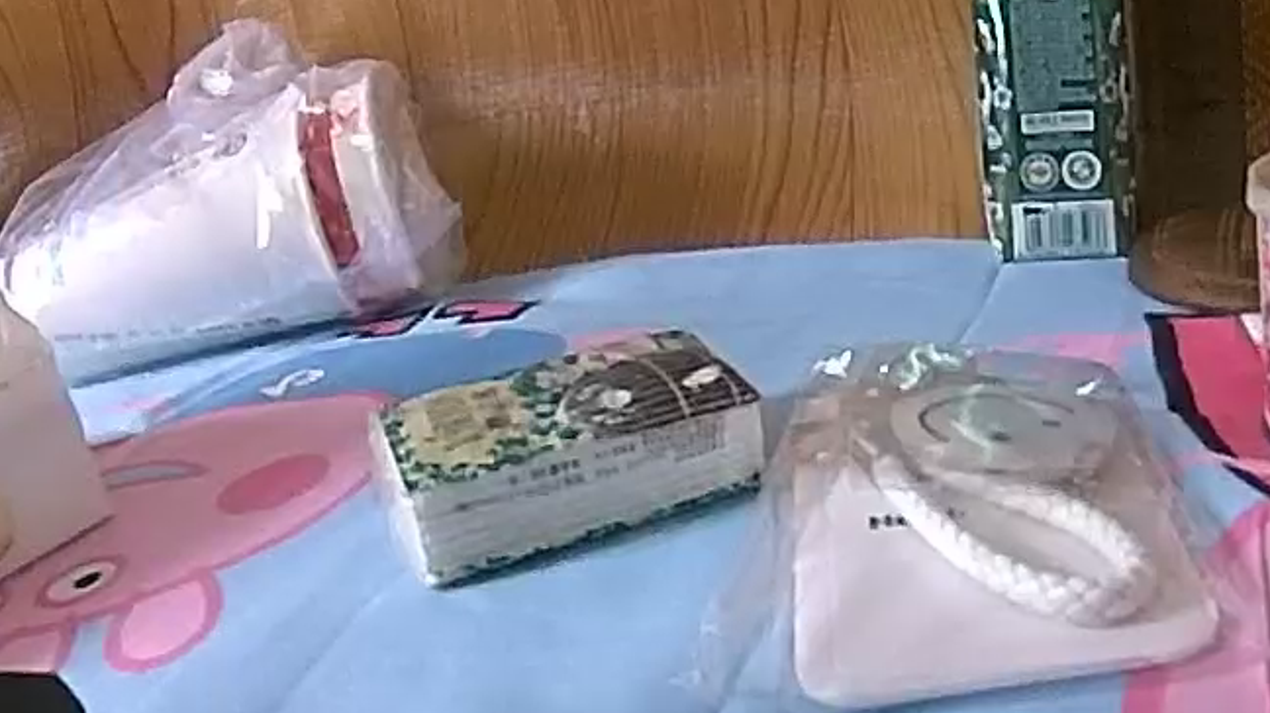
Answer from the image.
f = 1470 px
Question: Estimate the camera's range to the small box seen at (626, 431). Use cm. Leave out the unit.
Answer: 28.4

